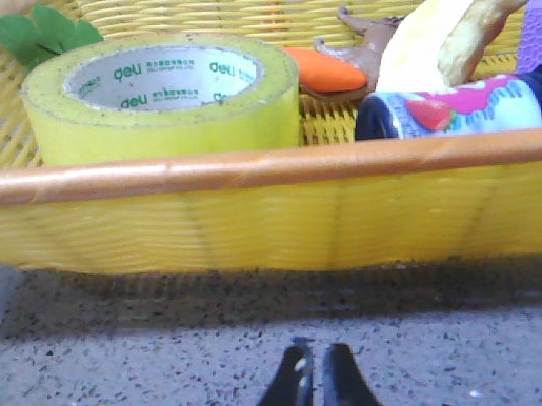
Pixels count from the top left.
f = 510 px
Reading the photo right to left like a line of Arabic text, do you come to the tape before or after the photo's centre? after
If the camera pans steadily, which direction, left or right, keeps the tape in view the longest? left
